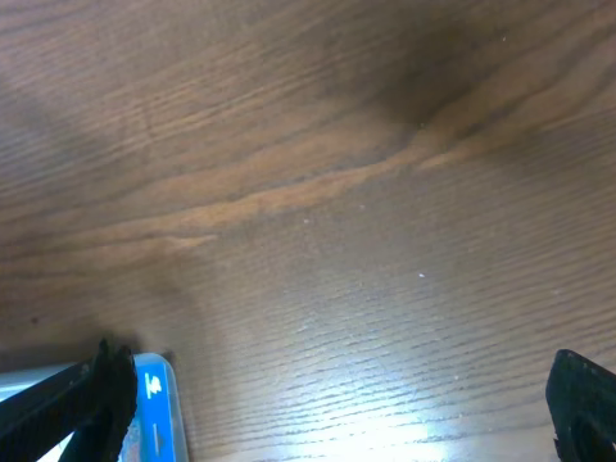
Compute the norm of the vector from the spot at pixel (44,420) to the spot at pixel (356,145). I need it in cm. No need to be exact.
22cm
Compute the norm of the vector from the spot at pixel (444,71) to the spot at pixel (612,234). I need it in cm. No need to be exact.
14cm
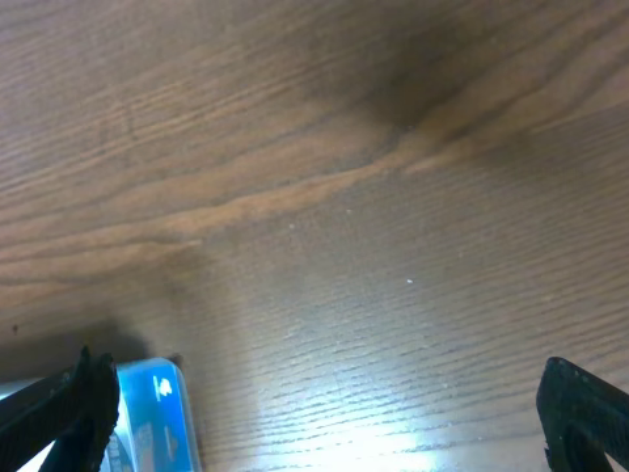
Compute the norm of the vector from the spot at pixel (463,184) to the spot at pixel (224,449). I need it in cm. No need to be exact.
23cm
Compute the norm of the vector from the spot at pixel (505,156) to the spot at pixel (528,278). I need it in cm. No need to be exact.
7cm
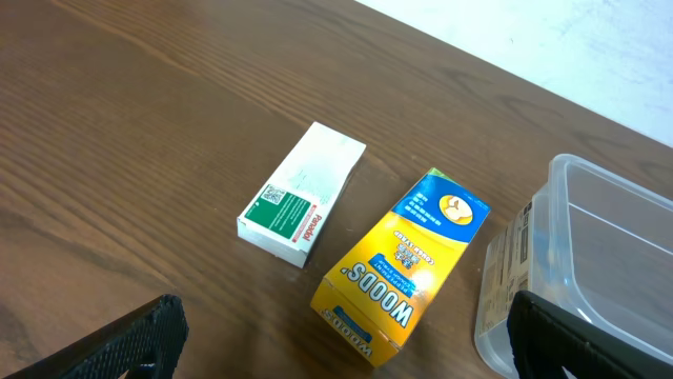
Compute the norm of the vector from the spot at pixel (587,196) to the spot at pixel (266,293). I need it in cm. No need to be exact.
21cm
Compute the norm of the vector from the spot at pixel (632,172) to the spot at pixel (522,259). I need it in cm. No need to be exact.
37cm
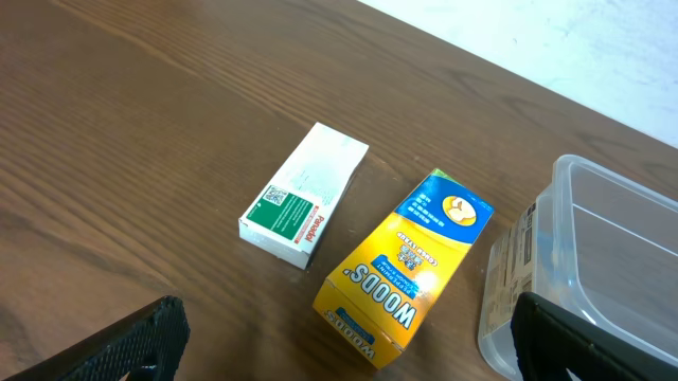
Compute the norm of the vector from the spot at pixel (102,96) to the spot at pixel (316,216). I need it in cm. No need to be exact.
22cm
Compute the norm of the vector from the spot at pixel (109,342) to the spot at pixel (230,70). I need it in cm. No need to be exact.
34cm
